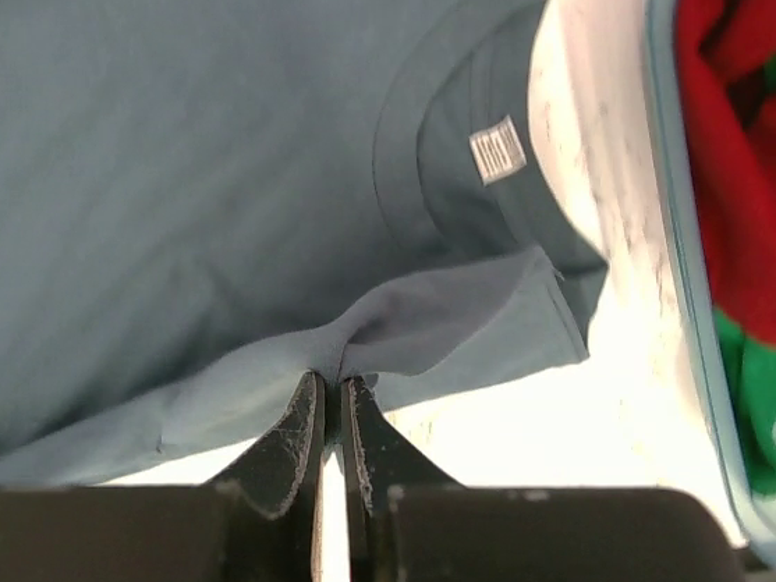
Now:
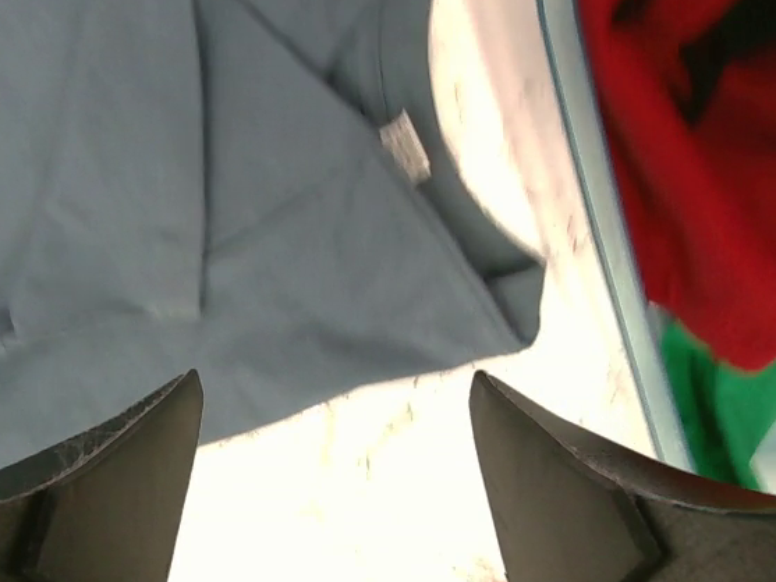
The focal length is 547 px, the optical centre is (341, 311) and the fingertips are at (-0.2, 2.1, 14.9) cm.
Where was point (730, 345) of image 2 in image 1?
[760, 323]
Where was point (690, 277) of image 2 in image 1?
[730, 265]
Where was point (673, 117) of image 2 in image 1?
[740, 136]
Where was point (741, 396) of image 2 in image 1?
[763, 375]
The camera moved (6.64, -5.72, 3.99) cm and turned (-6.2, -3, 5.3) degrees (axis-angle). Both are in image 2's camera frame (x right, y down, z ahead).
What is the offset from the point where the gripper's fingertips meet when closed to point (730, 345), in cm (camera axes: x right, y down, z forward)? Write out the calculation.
Match in image 1: (760, 323)
Lens distortion: small
Corrected for the turn = (760, 323) rotated by (6.2, 3, -5.3) degrees = (807, 221)
Disparity in y = 221 - 345 = -124 px
Pixels from centre = 221 - 311 = -90 px
Depth = (focal length * move down - pixels from centre * move ahead) / disparity = (547 * (-5.72) - (-90) * 3.99) / (-124) = (-3128.84 - (-359.1)) / (-124) = -2769.74 / (-124) = 22.3 cm
Right of the camera ~ 16.1 cm
Down from the camera ~ 1.4 cm
Offset = (right, down, depth) - fingertips = (16.1, 1.4, 22.3) - (-0.2, 2.1, 14.9) = (16.3, -0.7, 7.4) cm
If I closed now, would that point be between the fingertips? no
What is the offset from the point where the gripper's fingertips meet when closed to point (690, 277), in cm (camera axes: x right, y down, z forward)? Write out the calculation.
Match in image 1: (730, 265)
Lens distortion: small
Corrected for the turn = (730, 265) rotated by (6.2, 3, -5.3) degrees = (774, 162)
Disparity in y = 162 - 277 = -115 px
Pixels from centre = 162 - 311 = -149 px
Depth = (focal length * move down - pixels from centre * move ahead) / disparity = (547 * (-5.72) - (-149) * 3.99) / (-115) = (-3128.84 - (-594.51)) / (-115) = -2534.33 / (-115) = 22.0 cm
Right of the camera ~ 14.2 cm
Down from the camera ~ -1.4 cm
Offset = (right, down, depth) - fingertips = (14.2, -1.4, 22.0) - (-0.2, 2.1, 14.9) = (14.4, -3.5, 7.1) cm
If I closed now, would that point be between the fingertips? no
